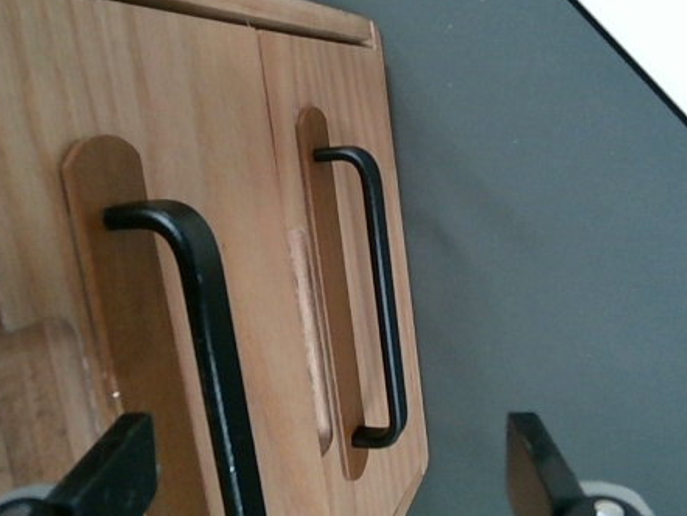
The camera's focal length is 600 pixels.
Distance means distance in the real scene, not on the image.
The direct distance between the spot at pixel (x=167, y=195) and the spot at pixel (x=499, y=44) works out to 266 mm.
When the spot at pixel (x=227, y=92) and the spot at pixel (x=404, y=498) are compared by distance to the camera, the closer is the spot at pixel (x=227, y=92).
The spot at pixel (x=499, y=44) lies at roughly 383 mm from the camera.
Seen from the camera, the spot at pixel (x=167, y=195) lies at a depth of 211 mm.
